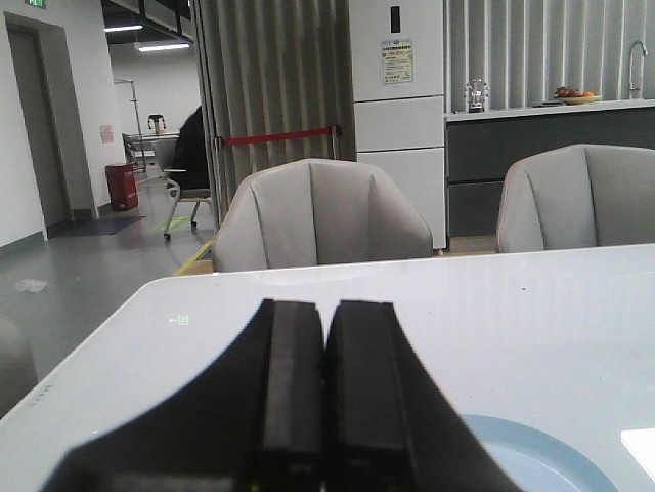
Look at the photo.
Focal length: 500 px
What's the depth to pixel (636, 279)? 75.9 cm
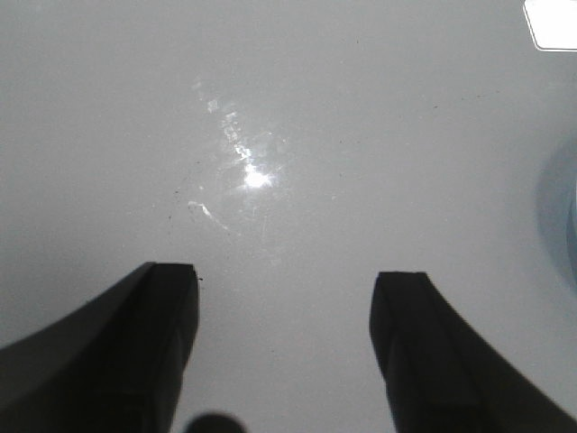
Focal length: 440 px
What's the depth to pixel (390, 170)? 34.0 cm
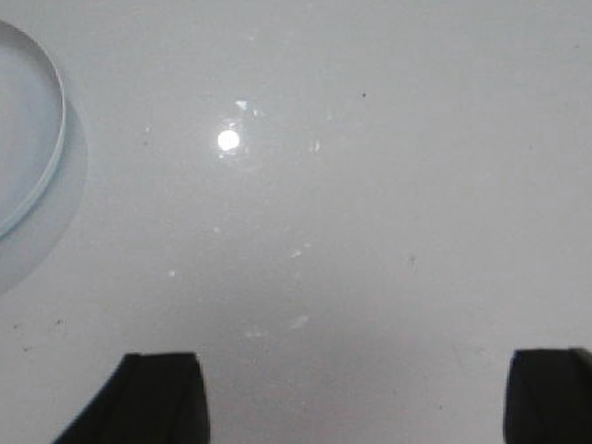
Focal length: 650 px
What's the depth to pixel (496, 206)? 38.1 cm
